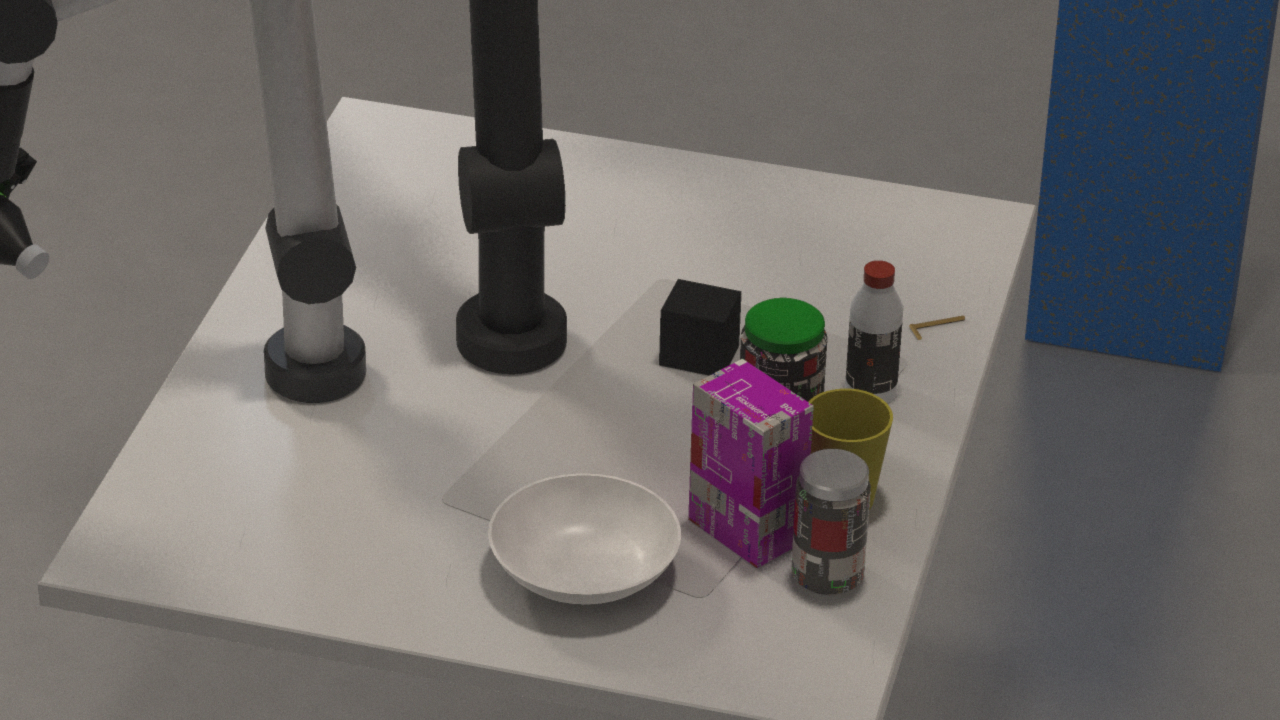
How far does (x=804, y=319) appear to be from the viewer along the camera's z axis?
3.396 m

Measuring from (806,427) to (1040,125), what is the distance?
86.46 inches

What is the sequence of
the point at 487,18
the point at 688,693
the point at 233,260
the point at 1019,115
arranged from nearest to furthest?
1. the point at 688,693
2. the point at 487,18
3. the point at 233,260
4. the point at 1019,115

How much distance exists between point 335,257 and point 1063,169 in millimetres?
1583

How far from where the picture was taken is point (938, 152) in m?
5.296

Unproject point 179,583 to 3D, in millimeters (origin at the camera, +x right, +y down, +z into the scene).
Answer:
(-421, 204, 3273)

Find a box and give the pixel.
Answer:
(747, 460)

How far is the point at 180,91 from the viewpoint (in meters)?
5.393

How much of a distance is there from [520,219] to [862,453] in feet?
1.359

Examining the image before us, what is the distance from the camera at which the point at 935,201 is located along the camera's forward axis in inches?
150.08

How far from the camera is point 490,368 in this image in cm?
354.0

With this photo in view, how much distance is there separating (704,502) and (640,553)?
0.258 ft

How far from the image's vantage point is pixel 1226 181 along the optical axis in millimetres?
4684

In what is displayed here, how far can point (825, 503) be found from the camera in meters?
3.213

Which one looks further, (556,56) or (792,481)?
(556,56)

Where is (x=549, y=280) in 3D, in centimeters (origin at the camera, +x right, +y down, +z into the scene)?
(-9.3, -8.2, 367.8)

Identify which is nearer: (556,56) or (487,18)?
(487,18)

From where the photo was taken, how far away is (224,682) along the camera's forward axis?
14.131 feet
